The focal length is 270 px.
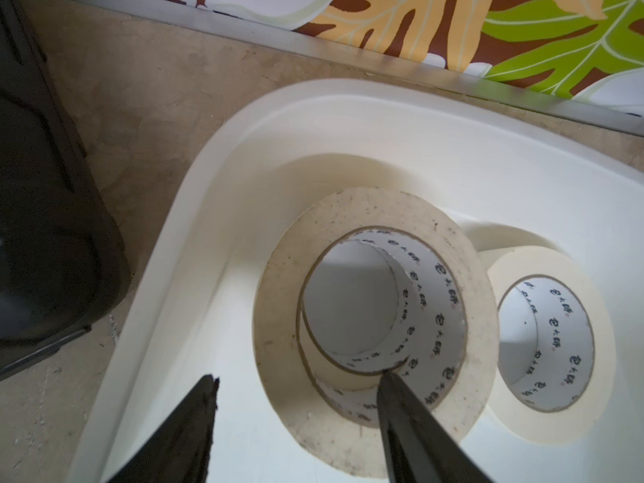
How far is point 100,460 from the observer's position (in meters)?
0.08

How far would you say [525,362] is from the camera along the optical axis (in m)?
0.22

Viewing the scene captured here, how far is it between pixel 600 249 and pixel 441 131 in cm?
15.6

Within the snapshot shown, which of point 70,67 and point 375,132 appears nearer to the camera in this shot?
point 375,132

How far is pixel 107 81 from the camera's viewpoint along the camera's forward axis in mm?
177

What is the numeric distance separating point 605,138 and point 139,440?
1.415 ft

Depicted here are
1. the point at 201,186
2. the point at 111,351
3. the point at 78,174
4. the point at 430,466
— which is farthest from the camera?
the point at 111,351

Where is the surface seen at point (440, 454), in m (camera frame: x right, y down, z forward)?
(0.027, 0.045, 0.064)

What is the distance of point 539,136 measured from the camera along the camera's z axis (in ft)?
0.45

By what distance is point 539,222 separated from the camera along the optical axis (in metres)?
0.20

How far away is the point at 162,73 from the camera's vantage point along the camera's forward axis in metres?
0.19

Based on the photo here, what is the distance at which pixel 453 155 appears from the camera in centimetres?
15.1

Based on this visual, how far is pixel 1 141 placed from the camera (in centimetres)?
9.8

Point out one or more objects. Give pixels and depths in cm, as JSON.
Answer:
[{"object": "single roll", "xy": [535, 261], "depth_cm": 19.2}, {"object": "top roll", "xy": [376, 209], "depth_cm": 12.8}]

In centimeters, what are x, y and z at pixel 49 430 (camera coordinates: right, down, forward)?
(-15.6, 10.0, 14.4)

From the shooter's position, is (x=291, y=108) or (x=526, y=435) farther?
(x=526, y=435)

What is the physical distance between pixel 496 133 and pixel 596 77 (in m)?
0.26

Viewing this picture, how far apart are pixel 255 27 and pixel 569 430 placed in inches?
14.15
